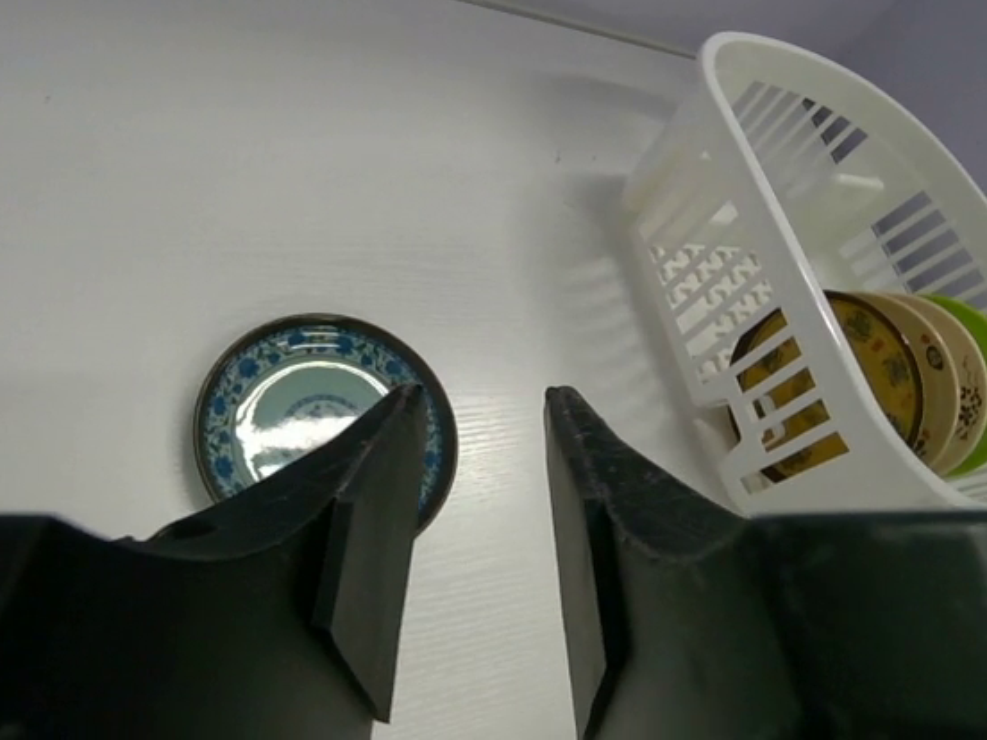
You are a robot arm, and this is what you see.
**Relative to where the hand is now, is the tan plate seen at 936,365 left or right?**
right

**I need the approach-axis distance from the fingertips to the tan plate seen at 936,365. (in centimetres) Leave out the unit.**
19.2

